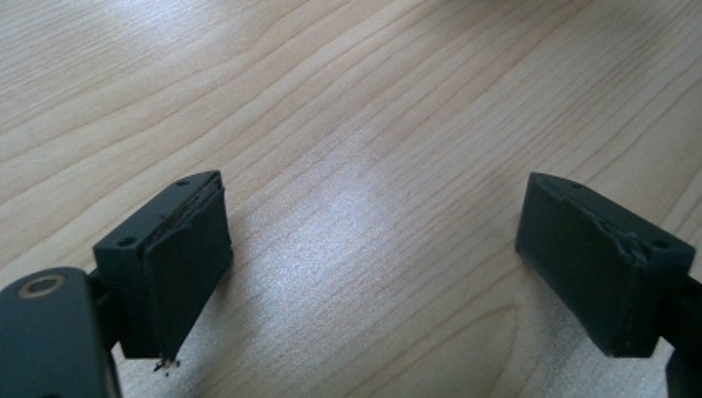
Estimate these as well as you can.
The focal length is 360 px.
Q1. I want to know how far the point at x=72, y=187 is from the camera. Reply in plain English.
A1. The point at x=72, y=187 sits 10.7 cm from the camera.

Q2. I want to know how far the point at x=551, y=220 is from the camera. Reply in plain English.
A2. The point at x=551, y=220 sits 6.2 cm from the camera.

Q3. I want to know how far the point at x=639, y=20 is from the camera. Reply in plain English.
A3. The point at x=639, y=20 sits 14.3 cm from the camera.

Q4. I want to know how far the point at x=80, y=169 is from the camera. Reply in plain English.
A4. The point at x=80, y=169 sits 10.9 cm from the camera.

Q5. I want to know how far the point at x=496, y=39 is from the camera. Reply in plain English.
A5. The point at x=496, y=39 sits 13.8 cm from the camera.

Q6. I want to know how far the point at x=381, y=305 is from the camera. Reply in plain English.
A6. The point at x=381, y=305 sits 9.5 cm from the camera.

